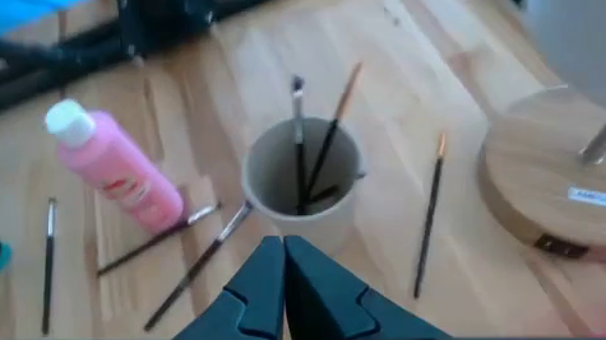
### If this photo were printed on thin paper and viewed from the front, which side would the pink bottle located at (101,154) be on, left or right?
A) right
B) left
B

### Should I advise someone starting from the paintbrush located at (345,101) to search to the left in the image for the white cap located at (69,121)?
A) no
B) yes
B

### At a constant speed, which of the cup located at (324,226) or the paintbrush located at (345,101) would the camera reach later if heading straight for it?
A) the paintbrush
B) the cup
A

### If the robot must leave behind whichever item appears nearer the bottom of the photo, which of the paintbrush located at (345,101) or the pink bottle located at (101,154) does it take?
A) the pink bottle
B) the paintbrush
B

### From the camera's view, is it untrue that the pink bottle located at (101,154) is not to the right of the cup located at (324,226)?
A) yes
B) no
B

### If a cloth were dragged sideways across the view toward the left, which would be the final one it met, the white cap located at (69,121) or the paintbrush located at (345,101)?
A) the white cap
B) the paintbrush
A

